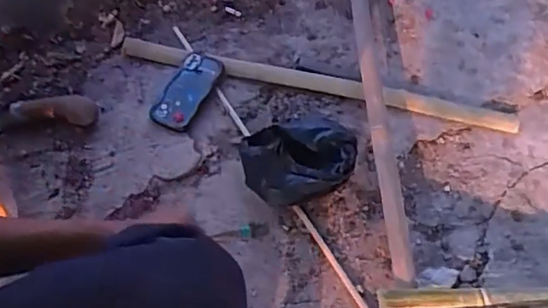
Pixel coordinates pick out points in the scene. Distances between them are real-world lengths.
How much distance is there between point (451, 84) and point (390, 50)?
0.487 feet

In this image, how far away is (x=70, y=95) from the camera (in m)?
1.07

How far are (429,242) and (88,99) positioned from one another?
68.0cm

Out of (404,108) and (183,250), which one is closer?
(183,250)

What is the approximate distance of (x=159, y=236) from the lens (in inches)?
18.90

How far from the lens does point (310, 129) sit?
1016mm

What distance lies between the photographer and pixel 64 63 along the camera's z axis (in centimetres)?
113.5

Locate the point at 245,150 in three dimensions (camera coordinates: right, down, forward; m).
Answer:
(-0.049, -0.005, 0.961)

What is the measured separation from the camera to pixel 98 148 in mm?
1032

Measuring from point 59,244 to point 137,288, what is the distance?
6.64 inches

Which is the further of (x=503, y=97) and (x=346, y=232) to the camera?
(x=503, y=97)

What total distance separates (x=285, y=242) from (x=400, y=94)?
38.1cm

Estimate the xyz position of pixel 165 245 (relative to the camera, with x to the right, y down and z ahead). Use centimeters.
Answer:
(-9.2, 7.7, 47.2)

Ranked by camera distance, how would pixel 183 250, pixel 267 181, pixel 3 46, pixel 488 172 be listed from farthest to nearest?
pixel 3 46 > pixel 488 172 > pixel 267 181 > pixel 183 250

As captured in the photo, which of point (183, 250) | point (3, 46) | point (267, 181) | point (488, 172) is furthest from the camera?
point (3, 46)

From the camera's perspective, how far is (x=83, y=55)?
115.1 cm

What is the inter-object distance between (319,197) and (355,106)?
0.21 m

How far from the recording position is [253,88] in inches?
44.01

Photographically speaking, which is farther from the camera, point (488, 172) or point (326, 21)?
point (326, 21)

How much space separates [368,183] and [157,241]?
1.967 feet

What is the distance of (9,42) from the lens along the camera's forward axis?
44.94 inches

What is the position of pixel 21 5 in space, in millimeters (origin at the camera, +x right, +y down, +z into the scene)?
(-525, -310, 1163)

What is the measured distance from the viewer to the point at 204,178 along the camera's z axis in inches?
39.83
